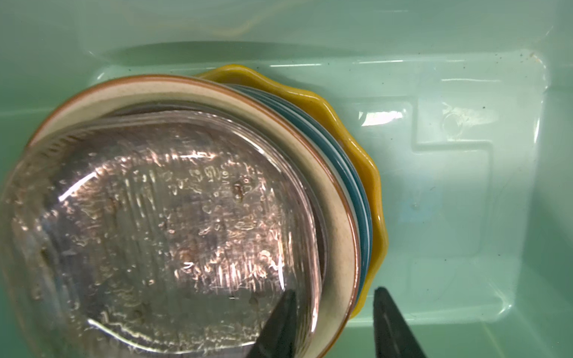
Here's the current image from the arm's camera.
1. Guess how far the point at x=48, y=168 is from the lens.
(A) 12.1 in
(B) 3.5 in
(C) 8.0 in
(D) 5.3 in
D
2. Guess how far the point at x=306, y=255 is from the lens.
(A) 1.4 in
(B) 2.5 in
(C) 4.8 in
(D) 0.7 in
C
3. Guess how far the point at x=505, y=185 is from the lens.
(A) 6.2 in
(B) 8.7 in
A
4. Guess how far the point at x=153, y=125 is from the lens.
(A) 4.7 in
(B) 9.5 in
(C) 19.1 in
A
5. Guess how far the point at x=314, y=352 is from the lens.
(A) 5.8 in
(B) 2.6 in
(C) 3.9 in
A
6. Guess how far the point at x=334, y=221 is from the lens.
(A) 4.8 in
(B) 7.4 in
A
